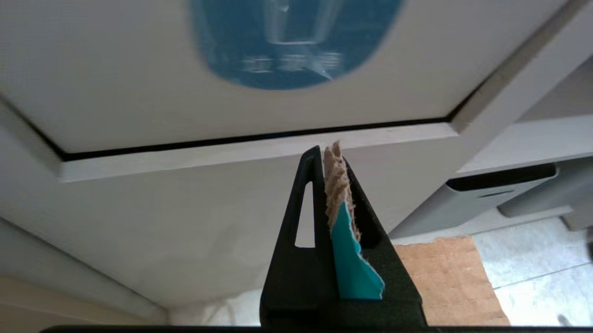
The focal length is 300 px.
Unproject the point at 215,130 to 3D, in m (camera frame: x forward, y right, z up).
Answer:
(0.189, -0.052, 0.025)

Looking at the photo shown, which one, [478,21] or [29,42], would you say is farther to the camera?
[478,21]

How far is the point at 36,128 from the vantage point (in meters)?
0.15

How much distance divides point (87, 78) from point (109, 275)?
0.29 metres

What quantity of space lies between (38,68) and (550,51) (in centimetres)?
27.6

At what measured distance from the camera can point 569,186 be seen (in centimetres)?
66.5

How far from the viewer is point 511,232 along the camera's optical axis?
86.4cm

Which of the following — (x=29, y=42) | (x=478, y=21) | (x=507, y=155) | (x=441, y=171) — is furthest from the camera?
(x=507, y=155)

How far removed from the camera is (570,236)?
34.88 inches

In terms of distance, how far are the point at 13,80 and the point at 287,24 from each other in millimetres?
115

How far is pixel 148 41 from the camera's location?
12.2cm

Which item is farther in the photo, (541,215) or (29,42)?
(541,215)

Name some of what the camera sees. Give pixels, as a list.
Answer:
- torn cardboard scrap [345,231]

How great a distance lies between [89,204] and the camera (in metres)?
0.20

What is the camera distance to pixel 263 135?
208mm

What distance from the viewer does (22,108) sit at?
0.440ft

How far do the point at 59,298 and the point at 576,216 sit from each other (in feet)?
3.92

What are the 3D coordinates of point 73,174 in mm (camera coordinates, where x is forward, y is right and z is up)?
(177, -133, -2)
